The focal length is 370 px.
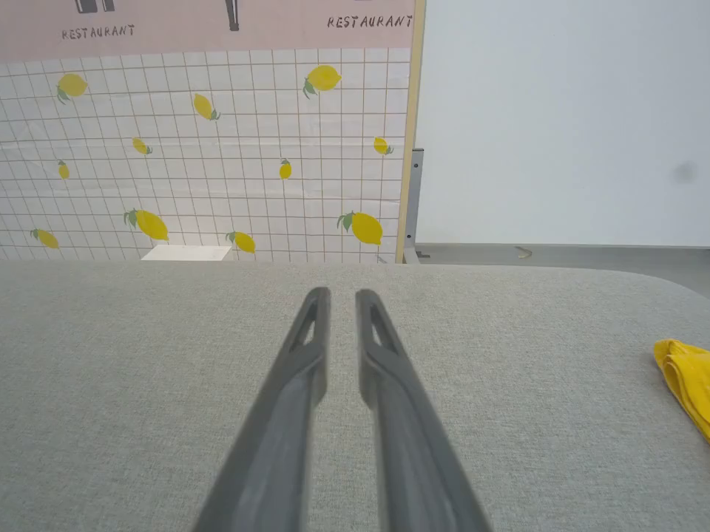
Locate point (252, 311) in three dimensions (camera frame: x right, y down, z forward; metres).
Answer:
(-0.102, 0.046, 0.359)

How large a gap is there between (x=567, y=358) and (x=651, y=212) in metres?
1.11

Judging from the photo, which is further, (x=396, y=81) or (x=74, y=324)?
(x=396, y=81)

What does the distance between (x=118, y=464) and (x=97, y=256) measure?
3.337 feet

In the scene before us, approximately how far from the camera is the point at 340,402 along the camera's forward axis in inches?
10.35

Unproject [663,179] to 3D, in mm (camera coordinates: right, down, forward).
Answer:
(892, -250, 1085)

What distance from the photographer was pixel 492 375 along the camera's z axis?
0.29 meters

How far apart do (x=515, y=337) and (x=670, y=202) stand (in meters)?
1.14

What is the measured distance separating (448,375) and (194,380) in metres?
0.20

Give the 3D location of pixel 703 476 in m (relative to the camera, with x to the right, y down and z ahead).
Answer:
(0.218, 0.131, 0.230)

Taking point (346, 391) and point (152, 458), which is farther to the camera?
point (346, 391)

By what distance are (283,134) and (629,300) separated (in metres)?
0.73

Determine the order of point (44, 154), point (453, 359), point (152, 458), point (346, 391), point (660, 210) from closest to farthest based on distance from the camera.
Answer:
1. point (152, 458)
2. point (346, 391)
3. point (453, 359)
4. point (44, 154)
5. point (660, 210)

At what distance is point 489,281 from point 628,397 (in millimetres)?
181

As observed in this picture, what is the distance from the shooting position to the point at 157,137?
0.86 meters

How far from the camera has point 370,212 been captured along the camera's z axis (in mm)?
945

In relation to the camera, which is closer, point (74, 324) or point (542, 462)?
point (542, 462)

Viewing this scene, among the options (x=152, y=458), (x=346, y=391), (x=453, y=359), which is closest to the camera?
(x=152, y=458)

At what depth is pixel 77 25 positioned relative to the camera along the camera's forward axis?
2.413 feet

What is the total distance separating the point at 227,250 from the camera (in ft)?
3.24

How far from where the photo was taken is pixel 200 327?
33.4 centimetres

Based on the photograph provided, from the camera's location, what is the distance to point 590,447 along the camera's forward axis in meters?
0.24

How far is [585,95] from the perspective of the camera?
3.212ft
